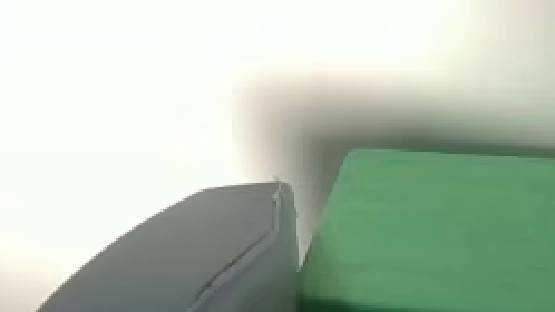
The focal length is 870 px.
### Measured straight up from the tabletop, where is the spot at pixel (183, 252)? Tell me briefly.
Relative to the tabletop, the height of the spot at pixel (183, 252) is 6.1cm.

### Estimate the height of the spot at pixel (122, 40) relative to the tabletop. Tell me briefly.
The spot at pixel (122, 40) is 0.0cm above the tabletop.

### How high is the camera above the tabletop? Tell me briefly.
The camera is 13.3cm above the tabletop.

